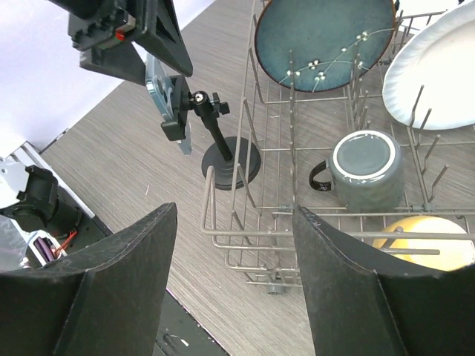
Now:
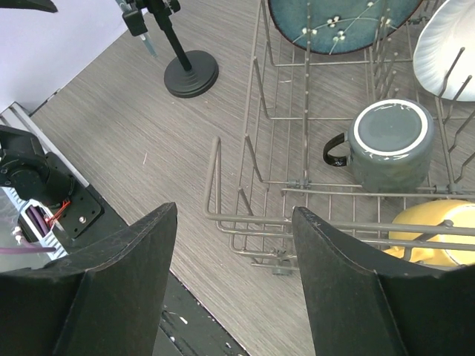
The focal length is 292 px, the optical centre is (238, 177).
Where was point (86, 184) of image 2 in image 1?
[92, 215]
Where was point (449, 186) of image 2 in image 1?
[424, 205]
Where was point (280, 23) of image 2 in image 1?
[267, 67]
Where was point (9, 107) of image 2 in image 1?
[20, 146]
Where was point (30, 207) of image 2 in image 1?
[38, 238]
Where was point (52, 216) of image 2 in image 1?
[59, 246]
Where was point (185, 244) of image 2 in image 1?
[185, 269]
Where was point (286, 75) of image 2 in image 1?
[275, 111]
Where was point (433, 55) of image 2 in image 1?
[398, 92]
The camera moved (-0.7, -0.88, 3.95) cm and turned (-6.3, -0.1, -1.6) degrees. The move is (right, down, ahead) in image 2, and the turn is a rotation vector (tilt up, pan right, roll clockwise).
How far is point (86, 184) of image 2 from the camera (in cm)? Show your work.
Match in image 1: (92, 215)
Lens distortion: small
With the camera's turn undone = (92, 215) rotated by (6.3, 0.1, 1.6) degrees = (93, 179)
Shift in x = 93 − 86 = 7 px, too small to triangulate
Estimated depth ≈ 53.1 cm
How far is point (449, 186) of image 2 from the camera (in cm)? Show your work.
Match in image 1: (424, 205)
Lens distortion: small
With the camera's turn undone = (424, 205) rotated by (6.3, 0.1, 1.6) degrees = (423, 178)
Shift in x = 423 − 449 = -26 px
Pixels from centre = 423 − 238 = 185 px
Depth = (focal length × move right − pixels from centre × move ahead) ÷ shift = (292 × (-0.7) − 185 × 3.95) ÷ (-26) = (-204.4 − 730.75) ÷ (-26) = -935.15 ÷ (-26) = 36.0 cm
